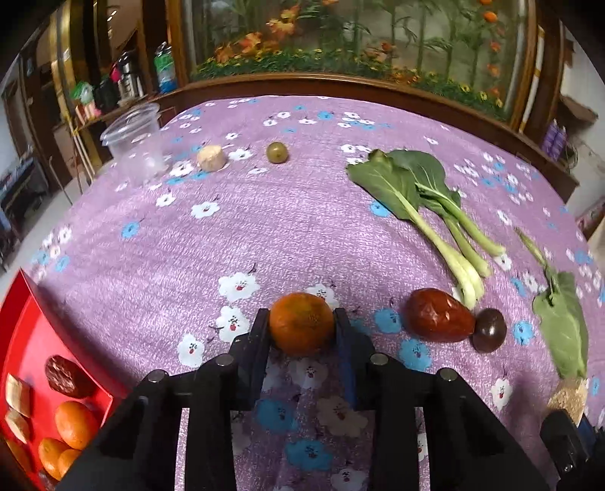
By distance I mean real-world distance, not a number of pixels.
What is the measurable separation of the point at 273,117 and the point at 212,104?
19.9cm

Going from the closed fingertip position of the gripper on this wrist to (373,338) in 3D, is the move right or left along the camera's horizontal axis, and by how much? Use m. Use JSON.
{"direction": "right", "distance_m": 0.040}

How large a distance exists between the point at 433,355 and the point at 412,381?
0.058 metres

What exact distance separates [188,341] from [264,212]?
4.52 inches

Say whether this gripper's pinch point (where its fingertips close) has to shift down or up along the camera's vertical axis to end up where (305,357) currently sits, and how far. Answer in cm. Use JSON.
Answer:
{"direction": "down", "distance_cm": 2.0}

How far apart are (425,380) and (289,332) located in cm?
6.2

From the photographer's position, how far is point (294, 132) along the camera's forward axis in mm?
294

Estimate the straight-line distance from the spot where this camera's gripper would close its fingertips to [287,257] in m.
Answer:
0.044

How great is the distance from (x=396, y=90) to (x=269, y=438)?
1.161m

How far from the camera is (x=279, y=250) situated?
161mm

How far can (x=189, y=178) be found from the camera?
0.223 m

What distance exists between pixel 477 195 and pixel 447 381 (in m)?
0.256

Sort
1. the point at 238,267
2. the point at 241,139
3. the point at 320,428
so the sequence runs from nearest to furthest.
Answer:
the point at 320,428
the point at 238,267
the point at 241,139

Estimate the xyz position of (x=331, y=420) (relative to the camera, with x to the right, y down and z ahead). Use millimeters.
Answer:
(15, 82, 93)

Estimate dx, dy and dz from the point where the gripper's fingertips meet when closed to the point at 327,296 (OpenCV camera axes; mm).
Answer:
(16, -10, 8)

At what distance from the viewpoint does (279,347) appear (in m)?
0.107

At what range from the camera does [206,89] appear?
0.907 meters

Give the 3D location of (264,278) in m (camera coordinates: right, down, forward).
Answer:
(-0.024, 0.015, 0.147)

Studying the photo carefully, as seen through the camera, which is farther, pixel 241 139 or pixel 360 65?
pixel 360 65

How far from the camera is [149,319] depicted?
0.125 meters

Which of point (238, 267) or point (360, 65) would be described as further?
point (360, 65)

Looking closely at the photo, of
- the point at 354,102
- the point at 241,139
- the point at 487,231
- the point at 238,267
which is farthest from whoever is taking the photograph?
the point at 354,102

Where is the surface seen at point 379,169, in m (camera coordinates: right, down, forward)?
(0.071, -0.077, 0.193)

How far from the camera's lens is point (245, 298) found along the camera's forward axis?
0.137 m

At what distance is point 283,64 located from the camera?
0.830m

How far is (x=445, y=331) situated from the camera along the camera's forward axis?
4.00 inches
